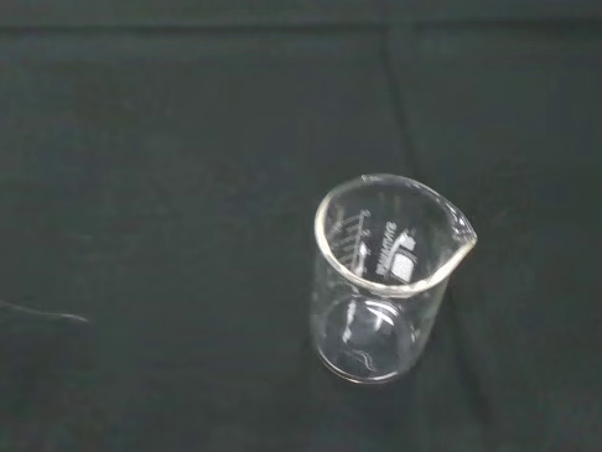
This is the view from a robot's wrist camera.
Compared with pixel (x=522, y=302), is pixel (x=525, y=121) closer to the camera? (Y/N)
N.

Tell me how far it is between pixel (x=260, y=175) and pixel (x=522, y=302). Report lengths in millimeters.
183 millimeters.

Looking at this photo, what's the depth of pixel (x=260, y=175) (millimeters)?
499 millimeters.

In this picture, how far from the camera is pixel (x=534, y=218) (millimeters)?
484 millimeters.

